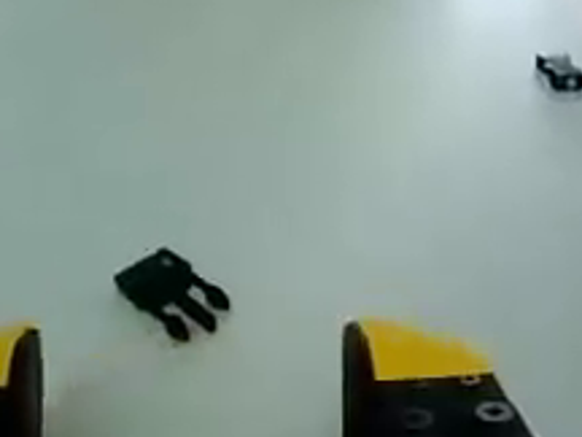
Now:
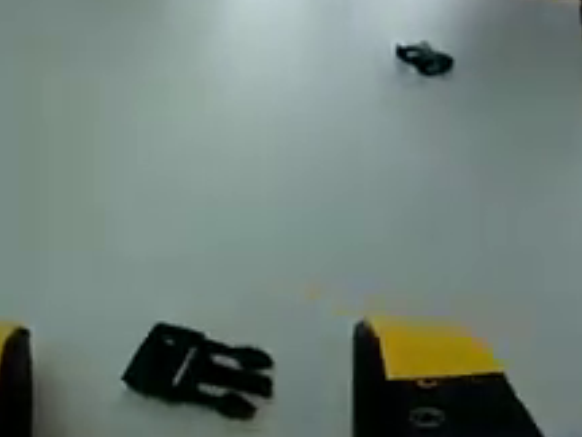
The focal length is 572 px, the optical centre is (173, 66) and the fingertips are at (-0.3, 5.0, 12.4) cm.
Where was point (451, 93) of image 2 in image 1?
out of view
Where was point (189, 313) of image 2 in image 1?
[196, 250]
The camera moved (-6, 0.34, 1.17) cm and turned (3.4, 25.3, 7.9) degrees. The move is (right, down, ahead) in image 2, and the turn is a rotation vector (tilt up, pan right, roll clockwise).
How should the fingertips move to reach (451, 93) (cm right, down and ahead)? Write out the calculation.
Same point in image 1: out of view, so can't triangulate
Estimated depth ≈ 24.8 cm
Right of the camera ≈ 13.1 cm
Down from the camera ≈ 1.2 cm
From the fingertips = (right, down, depth) - fingertips = (13.1, 1.2, 24.8) - (-0.3, 5.0, 12.4) = (13.4, -3.8, 12.4) cm
If I closed now, would that point be between the fingertips? no
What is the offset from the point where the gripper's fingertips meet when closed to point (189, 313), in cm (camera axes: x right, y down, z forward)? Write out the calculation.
Same point in image 1: (196, 250)
Lens distortion: large, but it mostly cancels out here
Without the rotation = (196, 250) rotated by (-3.4, -25.3, -7.9) degrees = (-40, 317)
Disparity in x = -40 - 189 = -229 px
Pixels from centre = -40 - 173 = -213 px
Depth = (focal length · move right - pixels from centre · move ahead) / disparity = (572 · (-6) - (-213) · 1.17) / (-229) = (-3432 - (-249.21)) / (-229) = -3182.79 / (-229) = 13.9 cm
Right of the camera ≈ 0.4 cm
Down from the camera ≈ 6.4 cm
From the fingertips = (right, down, depth) - fingertips = (0.4, 6.4, 13.9) - (-0.3, 5.0, 12.4) = (0.7, 1.4, 1.5) cm
If I closed now, would that point be between the fingertips? maybe
